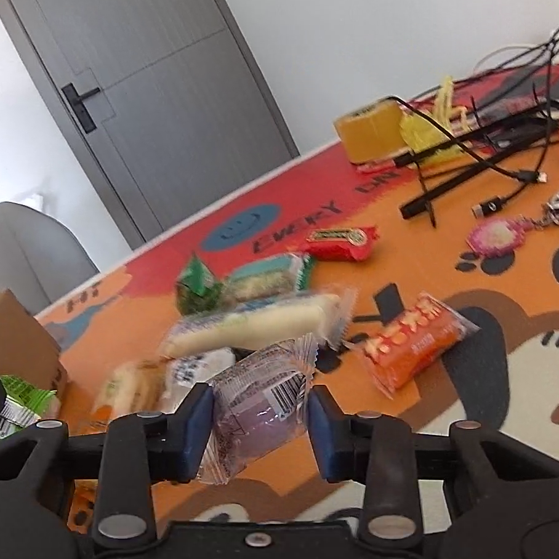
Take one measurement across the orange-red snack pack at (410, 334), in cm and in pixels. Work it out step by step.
True size: about 2.8 cm
Endpoints: (397, 317), (432, 362)
Apparent size = sqrt((432 - 397)^2 + (362 - 317)^2) = 57 px
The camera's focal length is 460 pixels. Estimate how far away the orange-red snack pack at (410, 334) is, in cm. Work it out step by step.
Depth = focal length * true size / apparent size = 460 * 2.8 / 57 = 22.6 cm
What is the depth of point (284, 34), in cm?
144.8
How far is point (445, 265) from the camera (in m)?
0.28
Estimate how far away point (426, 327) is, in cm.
21.3
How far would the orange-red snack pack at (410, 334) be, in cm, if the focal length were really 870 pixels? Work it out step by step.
Depth = focal length * true size / apparent size = 870 * 2.8 / 57 = 42.7 cm
